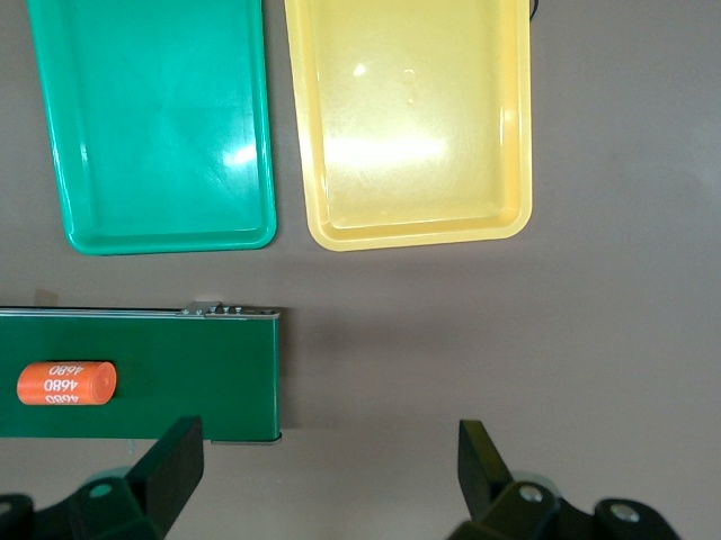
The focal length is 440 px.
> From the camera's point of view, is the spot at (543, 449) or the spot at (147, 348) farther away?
the spot at (543, 449)
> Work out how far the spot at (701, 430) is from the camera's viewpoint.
0.590 meters
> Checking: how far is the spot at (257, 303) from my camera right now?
0.555 meters
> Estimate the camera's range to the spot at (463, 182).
0.531 meters
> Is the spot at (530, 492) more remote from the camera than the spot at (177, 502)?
no
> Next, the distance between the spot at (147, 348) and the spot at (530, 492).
0.484 meters
